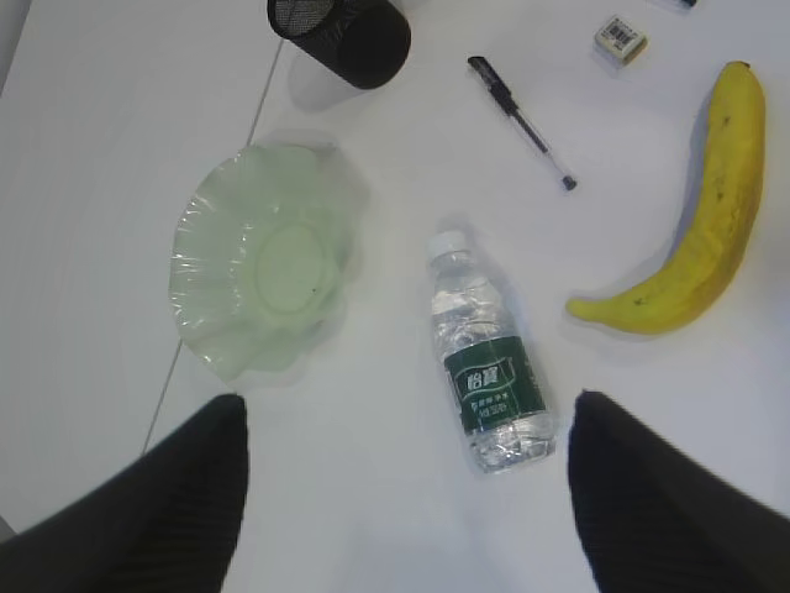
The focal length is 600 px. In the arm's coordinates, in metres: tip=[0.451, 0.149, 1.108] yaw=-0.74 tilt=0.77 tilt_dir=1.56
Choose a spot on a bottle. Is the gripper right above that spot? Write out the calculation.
Bottle: at (506, 419)
Spot straight below the gripper: (684, 409)
Error right in the image ~ -0.099 m
Error up in the image ~ -0.008 m
Image right, in the arm's axes = (cos(yaw), sin(yaw)) = (cos(-0.74), sin(-0.74)) = (0.738, -0.674)
Image up, in the arm's axes = (-sin(yaw), cos(yaw)) = (0.674, 0.738)
Move = error right * image right + error up * image up = -0.099 * (0.738, -0.674) + (-0.008) * (0.674, 0.738) = (-0.078, 0.061) m
Goal = tip + move = (0.451, 0.149) + (-0.078, 0.061) = (0.373, 0.210) m
Length of the move = sqrt((-0.078)**2 + 0.061**2) = 0.099 m
Lined up (within 0.02 m)? 0.099 >= 0.02, so no
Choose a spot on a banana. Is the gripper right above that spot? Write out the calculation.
Banana: at (670, 299)
Spot straight below the gripper: (684, 409)
Error right in the image ~ 0.002 m
Error up in the image ~ 0.069 m
Image right, in the arm's axes = (cos(yaw), sin(yaw)) = (cos(-0.74), sin(-0.74)) = (0.738, -0.674)
Image up, in the arm's axes = (-sin(yaw), cos(yaw)) = (0.674, 0.738)
Move = error right * image right + error up * image up = 0.002 * (0.738, -0.674) + 0.069 * (0.674, 0.738) = (0.048, 0.050) m
Goal = tip + move = (0.451, 0.149) + (0.048, 0.050) = (0.499, 0.199) m
Length of the move = sqrt(0.048**2 + 0.050**2) = 0.069 m
Lined up (within 0.02 m)? 0.069 >= 0.02, so no
